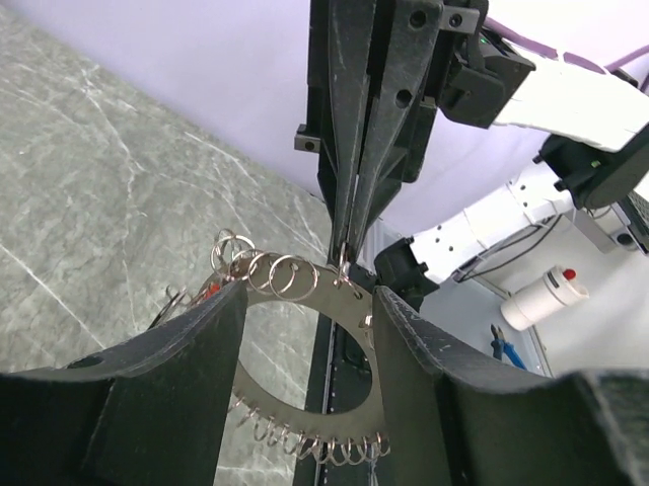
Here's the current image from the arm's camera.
**At what distance from the camera does point (213, 418) appear?**
0.11 m

**Quick one: depth of point (204, 129)?**
0.72 m

**If I'm looking through this camera, how far away is point (323, 343)?**
0.56 m

**Point (453, 247) is how far from point (213, 418)?**
0.45 m

**Is point (237, 104) nearer the camera than point (167, 357), or is it the reverse?**
point (167, 357)

**So which is further, point (300, 200) or point (453, 247)?**
point (300, 200)

